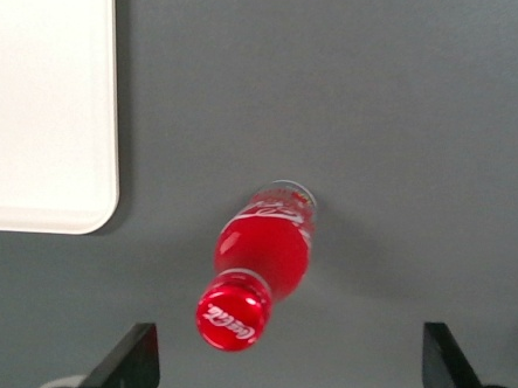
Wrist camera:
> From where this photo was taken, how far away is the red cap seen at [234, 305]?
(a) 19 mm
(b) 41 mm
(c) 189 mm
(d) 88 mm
c
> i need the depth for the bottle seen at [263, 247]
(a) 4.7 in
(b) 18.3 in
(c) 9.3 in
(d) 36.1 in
c
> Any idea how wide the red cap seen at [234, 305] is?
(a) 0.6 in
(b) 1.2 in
b
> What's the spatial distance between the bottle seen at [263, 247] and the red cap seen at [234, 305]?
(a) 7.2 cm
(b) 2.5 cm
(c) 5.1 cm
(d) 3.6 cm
c
